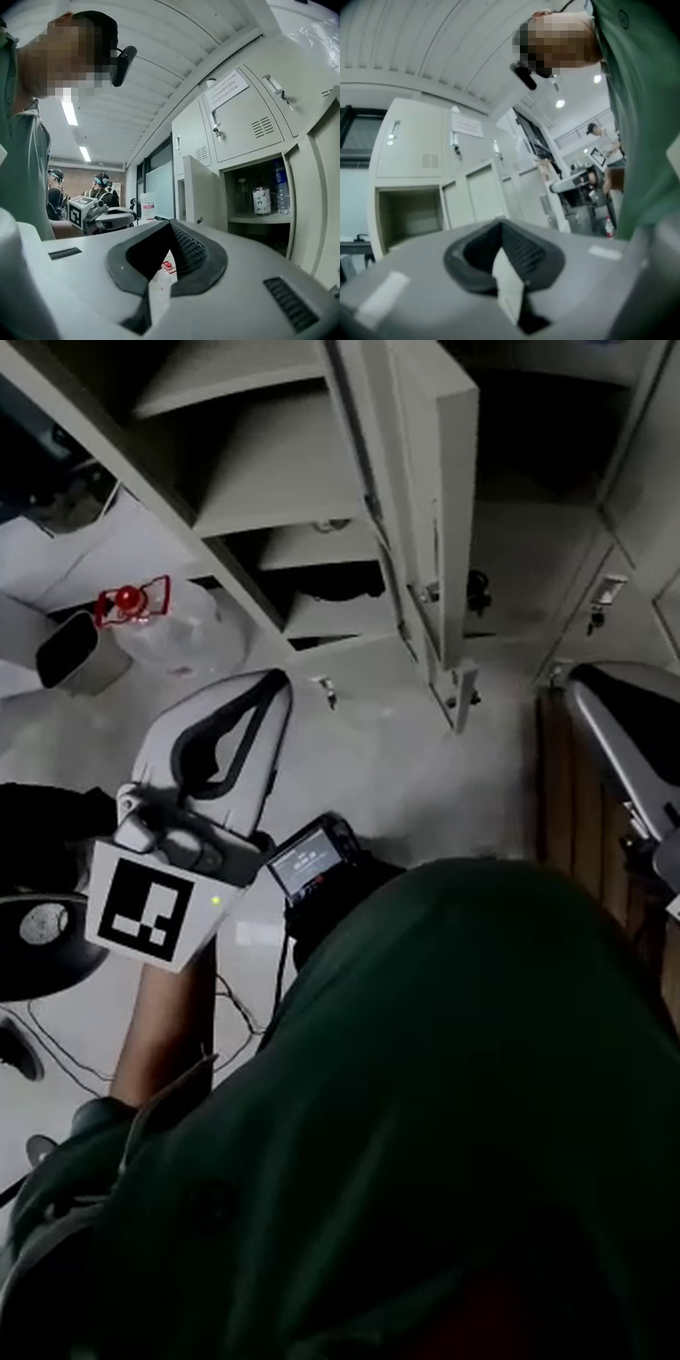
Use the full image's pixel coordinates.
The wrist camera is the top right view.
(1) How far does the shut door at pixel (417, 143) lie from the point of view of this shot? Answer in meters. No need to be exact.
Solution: 0.31 m.
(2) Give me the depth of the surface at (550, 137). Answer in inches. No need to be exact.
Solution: 222 in.
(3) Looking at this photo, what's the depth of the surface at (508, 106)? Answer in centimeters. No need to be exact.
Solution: 149 cm.
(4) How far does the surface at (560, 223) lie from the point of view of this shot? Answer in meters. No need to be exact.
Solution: 0.86 m.
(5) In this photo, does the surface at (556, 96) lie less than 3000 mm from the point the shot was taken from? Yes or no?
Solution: No.
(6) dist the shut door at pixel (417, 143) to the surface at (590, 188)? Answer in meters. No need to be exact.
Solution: 0.63 m.
